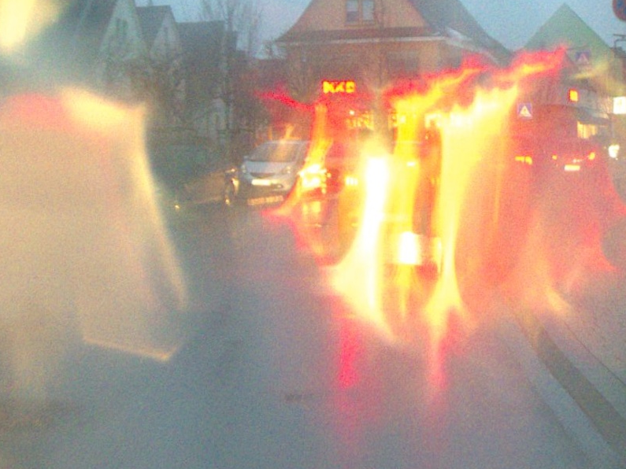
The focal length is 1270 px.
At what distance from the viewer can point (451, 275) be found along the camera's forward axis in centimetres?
1772

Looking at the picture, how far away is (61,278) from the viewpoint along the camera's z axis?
38.5 ft

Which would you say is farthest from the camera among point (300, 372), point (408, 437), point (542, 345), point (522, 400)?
point (542, 345)

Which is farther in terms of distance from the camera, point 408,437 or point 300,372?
point 300,372

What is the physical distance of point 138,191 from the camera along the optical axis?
26.6 meters

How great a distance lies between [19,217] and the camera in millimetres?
10363

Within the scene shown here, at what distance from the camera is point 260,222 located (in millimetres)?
34461

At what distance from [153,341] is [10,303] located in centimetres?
126

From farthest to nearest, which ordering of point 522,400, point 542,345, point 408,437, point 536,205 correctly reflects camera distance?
point 536,205, point 542,345, point 522,400, point 408,437

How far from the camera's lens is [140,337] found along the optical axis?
1000cm

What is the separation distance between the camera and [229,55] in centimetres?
3166

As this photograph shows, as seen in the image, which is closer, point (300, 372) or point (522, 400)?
point (522, 400)

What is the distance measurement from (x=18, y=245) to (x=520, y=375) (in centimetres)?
424

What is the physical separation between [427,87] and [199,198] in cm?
4890

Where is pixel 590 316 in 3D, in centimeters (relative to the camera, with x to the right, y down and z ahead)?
(236, 66, 1097)

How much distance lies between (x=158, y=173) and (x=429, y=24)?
4984 cm

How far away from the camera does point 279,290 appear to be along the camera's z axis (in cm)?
1313

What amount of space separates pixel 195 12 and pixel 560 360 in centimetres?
2470

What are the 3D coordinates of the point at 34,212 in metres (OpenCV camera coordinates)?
(-2.39, -0.18, 10.87)

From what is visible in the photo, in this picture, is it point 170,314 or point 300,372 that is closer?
point 300,372

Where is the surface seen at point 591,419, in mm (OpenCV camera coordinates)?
(1526, 962, 7098)

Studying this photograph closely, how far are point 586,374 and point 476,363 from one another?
2.75 ft

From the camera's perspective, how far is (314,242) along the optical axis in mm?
17866
